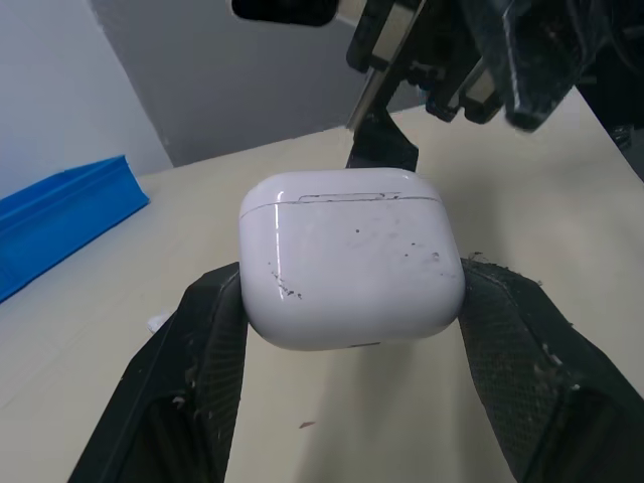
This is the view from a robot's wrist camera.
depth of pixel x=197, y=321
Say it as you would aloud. seven centimetres
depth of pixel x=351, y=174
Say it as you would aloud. ten centimetres
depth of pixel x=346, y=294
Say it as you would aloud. eight centimetres
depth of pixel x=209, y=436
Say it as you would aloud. six centimetres
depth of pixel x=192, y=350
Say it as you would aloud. six centimetres
